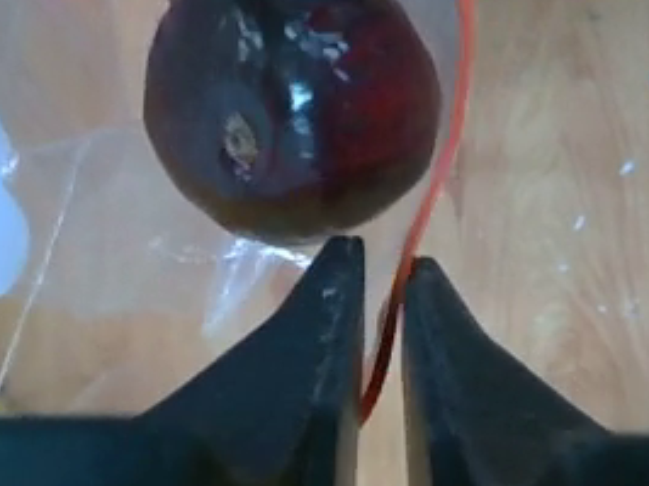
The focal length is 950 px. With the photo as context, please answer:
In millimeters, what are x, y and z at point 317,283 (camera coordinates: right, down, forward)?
(-1, 5, 124)

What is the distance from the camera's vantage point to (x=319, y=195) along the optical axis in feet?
0.475

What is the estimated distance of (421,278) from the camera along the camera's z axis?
127 millimetres

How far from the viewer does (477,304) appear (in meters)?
0.292

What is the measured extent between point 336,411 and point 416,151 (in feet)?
0.237

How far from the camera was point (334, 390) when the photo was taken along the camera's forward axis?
0.093 m

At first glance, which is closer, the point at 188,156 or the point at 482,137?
the point at 188,156

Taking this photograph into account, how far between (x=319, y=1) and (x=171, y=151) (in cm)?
3.6

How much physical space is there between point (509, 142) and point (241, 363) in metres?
0.199

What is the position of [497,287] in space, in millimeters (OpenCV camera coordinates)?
(52, 13, 287)

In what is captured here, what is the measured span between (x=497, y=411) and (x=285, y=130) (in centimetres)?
6.7

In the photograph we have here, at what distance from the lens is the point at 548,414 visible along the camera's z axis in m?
0.082

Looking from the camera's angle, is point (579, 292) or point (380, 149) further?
point (579, 292)

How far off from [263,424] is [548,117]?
211 mm

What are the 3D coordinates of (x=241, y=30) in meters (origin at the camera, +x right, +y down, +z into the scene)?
(-0.012, -0.032, 0.141)

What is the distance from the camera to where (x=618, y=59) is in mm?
259

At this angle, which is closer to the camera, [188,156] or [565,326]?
[188,156]

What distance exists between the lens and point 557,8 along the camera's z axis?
0.881ft

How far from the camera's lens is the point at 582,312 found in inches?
10.70

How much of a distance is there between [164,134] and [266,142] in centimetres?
2.3

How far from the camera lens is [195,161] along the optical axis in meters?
0.152
